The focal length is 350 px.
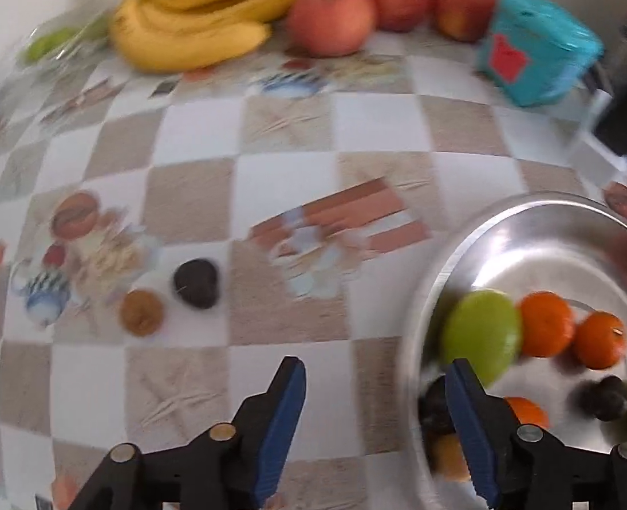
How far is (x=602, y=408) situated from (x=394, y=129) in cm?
23.0

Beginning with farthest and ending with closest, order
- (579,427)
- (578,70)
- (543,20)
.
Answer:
(578,70) → (543,20) → (579,427)

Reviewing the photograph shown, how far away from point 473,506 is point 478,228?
0.485 feet

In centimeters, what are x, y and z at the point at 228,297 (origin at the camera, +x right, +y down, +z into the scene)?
(-4.8, 2.3, 19.2)

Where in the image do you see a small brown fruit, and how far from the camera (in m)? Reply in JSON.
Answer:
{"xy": [141, 312], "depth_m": 0.168}

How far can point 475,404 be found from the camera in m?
0.082

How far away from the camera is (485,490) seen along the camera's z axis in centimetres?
6.0

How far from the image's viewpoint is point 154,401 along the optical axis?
17.0cm

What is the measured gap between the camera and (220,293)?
0.193m

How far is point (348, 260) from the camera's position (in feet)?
0.647

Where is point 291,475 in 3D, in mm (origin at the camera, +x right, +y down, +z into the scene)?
(-15, 110, 153)

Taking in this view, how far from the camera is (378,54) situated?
277mm

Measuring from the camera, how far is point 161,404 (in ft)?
0.555

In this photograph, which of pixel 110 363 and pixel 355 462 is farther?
pixel 110 363

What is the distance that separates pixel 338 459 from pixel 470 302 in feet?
0.338

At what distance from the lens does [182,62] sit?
0.261 metres

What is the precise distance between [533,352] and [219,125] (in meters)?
0.252

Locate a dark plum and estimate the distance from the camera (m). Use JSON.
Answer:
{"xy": [197, 283], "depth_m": 0.177}

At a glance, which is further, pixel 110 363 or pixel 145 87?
pixel 145 87

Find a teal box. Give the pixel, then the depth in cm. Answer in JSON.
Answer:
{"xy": [538, 50], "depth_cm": 19.8}
